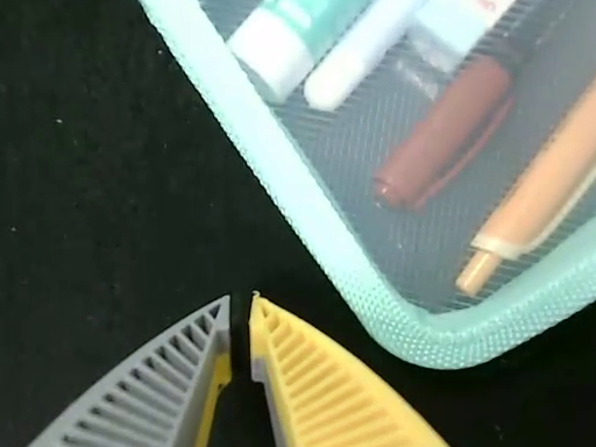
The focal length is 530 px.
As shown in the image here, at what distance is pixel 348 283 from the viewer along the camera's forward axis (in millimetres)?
131

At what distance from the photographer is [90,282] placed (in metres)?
0.139

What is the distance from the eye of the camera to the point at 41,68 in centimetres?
14.7

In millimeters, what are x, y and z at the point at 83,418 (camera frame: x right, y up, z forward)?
(-36, -33, 87)

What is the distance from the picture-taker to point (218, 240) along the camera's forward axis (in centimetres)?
14.0

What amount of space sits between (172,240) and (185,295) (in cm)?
1.5

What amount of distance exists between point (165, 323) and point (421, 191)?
7.5 cm

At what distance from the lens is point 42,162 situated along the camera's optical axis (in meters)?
0.144

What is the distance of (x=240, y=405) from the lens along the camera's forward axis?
13.6 cm

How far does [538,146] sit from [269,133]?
0.069 metres

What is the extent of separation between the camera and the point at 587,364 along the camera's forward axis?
13.5 cm

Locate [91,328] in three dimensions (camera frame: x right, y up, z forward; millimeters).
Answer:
(-55, -28, 138)

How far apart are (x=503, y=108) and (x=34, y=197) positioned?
0.419 ft

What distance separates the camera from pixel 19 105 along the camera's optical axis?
0.146m

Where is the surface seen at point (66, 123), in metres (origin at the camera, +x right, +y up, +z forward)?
(-0.064, 0.028, 0.145)

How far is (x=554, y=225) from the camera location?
0.454 feet

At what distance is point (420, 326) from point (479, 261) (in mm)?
23
